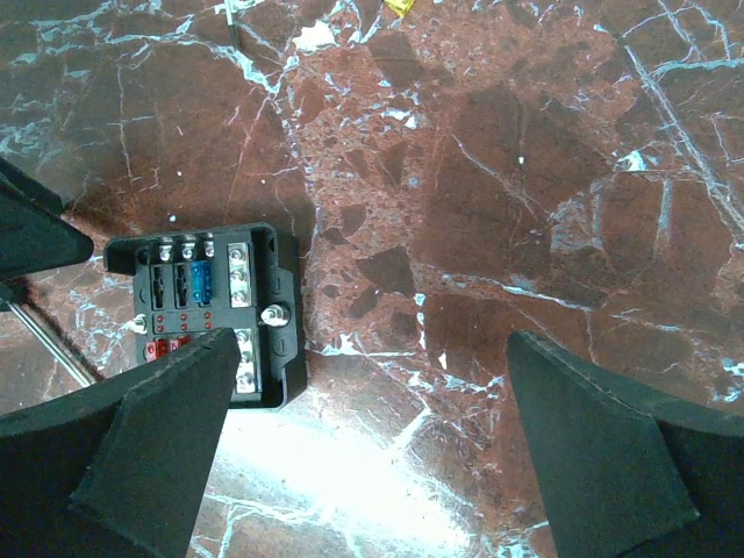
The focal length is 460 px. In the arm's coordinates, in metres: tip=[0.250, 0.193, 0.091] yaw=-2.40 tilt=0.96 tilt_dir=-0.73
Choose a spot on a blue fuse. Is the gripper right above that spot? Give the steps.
Blue fuse: at (200, 267)
Going straight down, the gripper lands at: (387, 330)
Offset right in the picture ≈ -0.083 m
Offset up in the picture ≈ 0.030 m
Picture right, in the arm's axes = (cos(yaw), sin(yaw)) = (cos(-2.40), sin(-2.40)) = (-0.737, -0.675)
Picture up, in the arm's axes = (-sin(yaw), cos(yaw)) = (0.675, -0.737)
Move = offset right · picture right + offset up · picture up = -0.083 · (-0.737, -0.675) + 0.030 · (0.675, -0.737) = (0.081, 0.034) m
Target = tip + move = (0.250, 0.193) + (0.081, 0.034) = (0.331, 0.227) m
Length of the move = √(0.081² + 0.034²) = 0.088 m
Lined up (within 0.02 m)? 0.088 ≥ 0.02, so no
